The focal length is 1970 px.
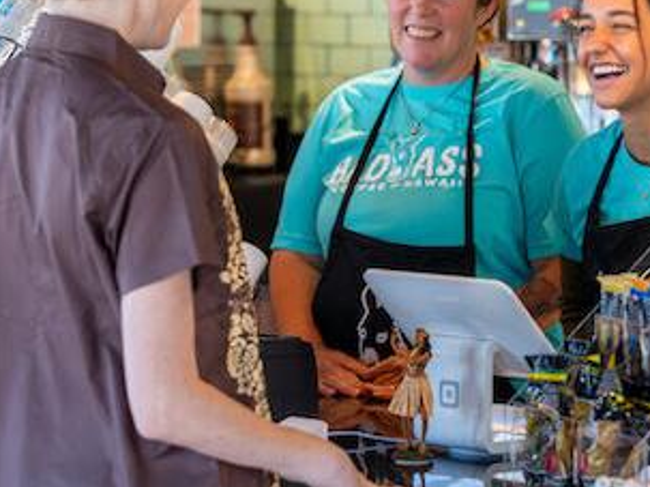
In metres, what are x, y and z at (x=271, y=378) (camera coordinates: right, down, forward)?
(-0.08, 0.20, 2.96)

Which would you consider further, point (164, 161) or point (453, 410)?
point (453, 410)

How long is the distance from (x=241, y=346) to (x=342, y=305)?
145cm

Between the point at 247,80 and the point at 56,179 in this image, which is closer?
the point at 56,179

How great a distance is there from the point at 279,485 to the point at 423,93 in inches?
58.0

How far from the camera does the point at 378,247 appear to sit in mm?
3806

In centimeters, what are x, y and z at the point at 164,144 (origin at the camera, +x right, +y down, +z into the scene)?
(-18, -11, 218)

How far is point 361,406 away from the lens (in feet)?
10.7

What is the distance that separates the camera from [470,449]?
2.85 m

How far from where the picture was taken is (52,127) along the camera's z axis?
2194mm

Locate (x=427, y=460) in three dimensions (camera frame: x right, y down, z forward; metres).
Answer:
(0.15, 0.31, 2.80)

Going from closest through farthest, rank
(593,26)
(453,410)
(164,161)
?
(164,161) → (453,410) → (593,26)

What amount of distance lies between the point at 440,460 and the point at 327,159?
47.4 inches

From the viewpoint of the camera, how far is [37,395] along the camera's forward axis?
7.48ft

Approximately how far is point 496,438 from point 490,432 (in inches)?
2.9

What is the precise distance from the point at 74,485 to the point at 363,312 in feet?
4.88

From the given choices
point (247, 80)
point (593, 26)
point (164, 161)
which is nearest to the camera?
point (164, 161)

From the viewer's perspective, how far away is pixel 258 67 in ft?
24.6

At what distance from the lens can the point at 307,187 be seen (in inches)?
155

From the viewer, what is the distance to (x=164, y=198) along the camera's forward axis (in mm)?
2164

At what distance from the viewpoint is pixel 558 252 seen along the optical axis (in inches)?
147

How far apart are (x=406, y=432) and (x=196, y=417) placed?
2.56ft

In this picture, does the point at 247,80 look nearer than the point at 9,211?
No
